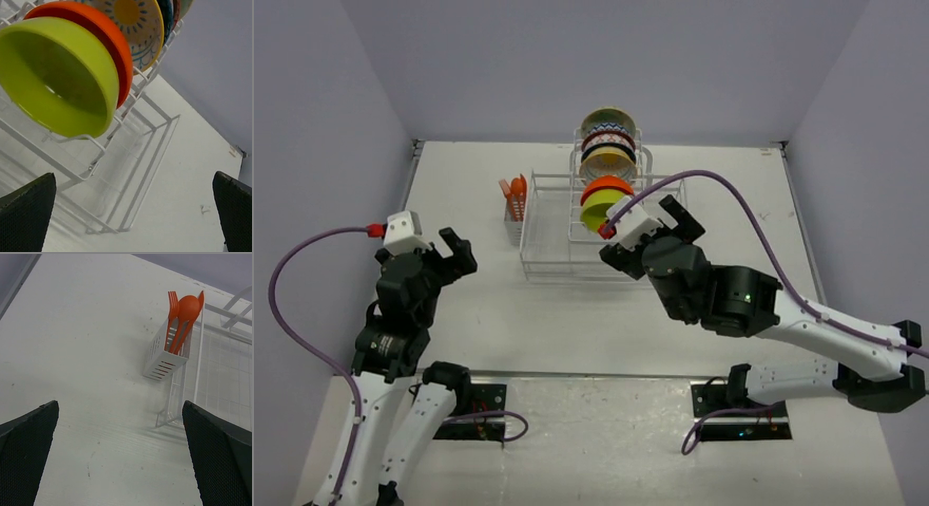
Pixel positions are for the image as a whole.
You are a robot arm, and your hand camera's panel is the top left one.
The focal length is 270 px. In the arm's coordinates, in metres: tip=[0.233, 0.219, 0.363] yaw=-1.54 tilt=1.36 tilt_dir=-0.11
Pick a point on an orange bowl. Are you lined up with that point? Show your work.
Orange bowl: at (111, 34)
Spot straight below the gripper: (10, 230)
Error right in the image ~ -0.007 m, after correcting for the viewing angle (in raw pixels, the point is right of the landing spot)
Error up in the image ~ 0.116 m
Image right, in the arm's axes = (cos(yaw), sin(yaw)) = (cos(-1.54), sin(-1.54)) = (0.031, -1.000)
Image up, in the arm's axes = (-sin(yaw), cos(yaw)) = (1.000, 0.031)
Move = error right * image right + error up * image up = -0.007 * (0.031, -1.000) + 0.116 * (1.000, 0.031) = (0.116, 0.011) m
New position = tip + move = (0.233, 0.219) + (0.116, 0.011) = (0.349, 0.230) m
Length of the move = sqrt(0.116**2 + 0.011**2) = 0.117 m
Lined up (within 0.02 m)? 0.117 >= 0.02, so no
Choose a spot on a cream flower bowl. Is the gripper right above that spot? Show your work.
Cream flower bowl: at (117, 3)
Spot straight below the gripper: (10, 230)
Error right in the image ~ 0.022 m
Error up in the image ~ 0.222 m
Image right, in the arm's axes = (cos(yaw), sin(yaw)) = (cos(-1.54), sin(-1.54)) = (0.031, -1.000)
Image up, in the arm's axes = (-sin(yaw), cos(yaw)) = (1.000, 0.031)
Move = error right * image right + error up * image up = 0.022 * (0.031, -1.000) + 0.222 * (1.000, 0.031) = (0.223, -0.015) m
New position = tip + move = (0.233, 0.219) + (0.223, -0.015) = (0.456, 0.204) m
Length of the move = sqrt(0.223**2 + (-0.015)**2) = 0.224 m
Lined up (within 0.02 m)? 0.224 >= 0.02, so no
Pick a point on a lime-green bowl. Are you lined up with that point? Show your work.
Lime-green bowl: at (51, 79)
Spot straight below the gripper: (10, 230)
Error right in the image ~ -0.030 m, after correcting for the viewing angle (in raw pixels, the point is right of the landing spot)
Error up in the image ~ 0.112 m
Image right, in the arm's axes = (cos(yaw), sin(yaw)) = (cos(-1.54), sin(-1.54)) = (0.031, -1.000)
Image up, in the arm's axes = (-sin(yaw), cos(yaw)) = (1.000, 0.031)
Move = error right * image right + error up * image up = -0.030 * (0.031, -1.000) + 0.112 * (1.000, 0.031) = (0.111, 0.033) m
New position = tip + move = (0.233, 0.219) + (0.111, 0.033) = (0.344, 0.252) m
Length of the move = sqrt(0.111**2 + 0.033**2) = 0.116 m
Lined up (within 0.02 m)? 0.116 >= 0.02, so no
